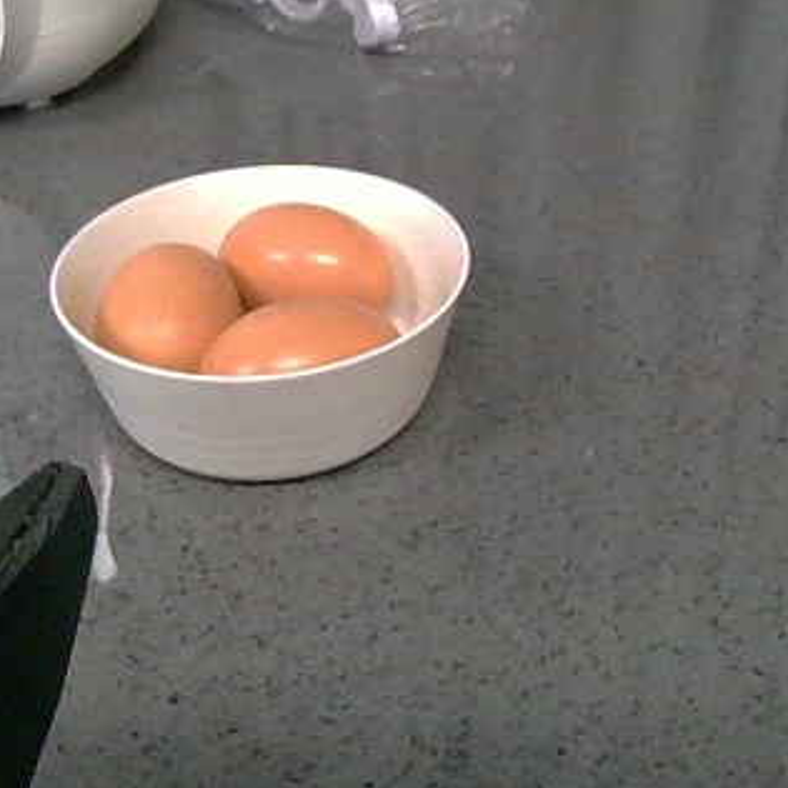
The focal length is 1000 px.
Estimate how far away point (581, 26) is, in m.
0.62
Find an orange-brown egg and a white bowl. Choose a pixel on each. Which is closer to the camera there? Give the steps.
Orange-brown egg: at (293, 248), depth: about 30.2 cm
White bowl: at (293, 424), depth: about 24.8 cm
Depths: 24.8 < 30.2
Closer: white bowl
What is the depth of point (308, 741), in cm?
20.5
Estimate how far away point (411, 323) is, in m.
0.31
